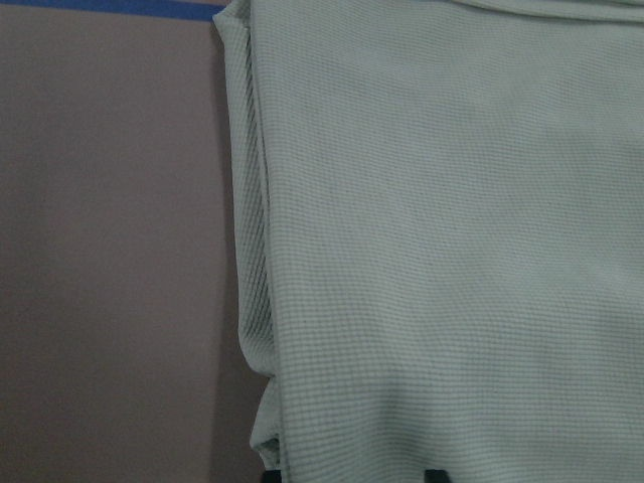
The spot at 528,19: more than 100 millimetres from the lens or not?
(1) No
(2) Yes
(2)
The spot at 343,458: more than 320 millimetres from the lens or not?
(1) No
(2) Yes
(1)
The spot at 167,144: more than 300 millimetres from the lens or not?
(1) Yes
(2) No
(2)
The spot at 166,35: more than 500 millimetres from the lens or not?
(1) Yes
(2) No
(2)
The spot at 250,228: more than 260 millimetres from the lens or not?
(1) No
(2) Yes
(1)
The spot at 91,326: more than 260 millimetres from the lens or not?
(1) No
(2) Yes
(1)
